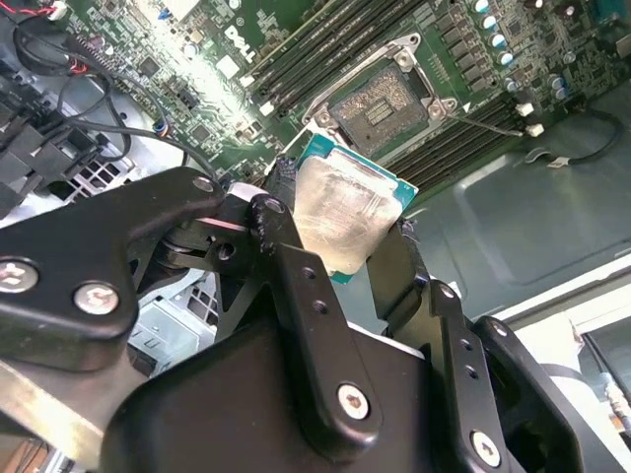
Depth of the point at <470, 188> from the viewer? 32.1 cm
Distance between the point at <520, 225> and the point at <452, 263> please 5.1 cm
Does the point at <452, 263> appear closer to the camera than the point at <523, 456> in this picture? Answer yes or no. no
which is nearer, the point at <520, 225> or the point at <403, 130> the point at <520, 225>
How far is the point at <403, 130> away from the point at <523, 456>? 25.4 cm
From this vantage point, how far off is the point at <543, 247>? 23.9 cm
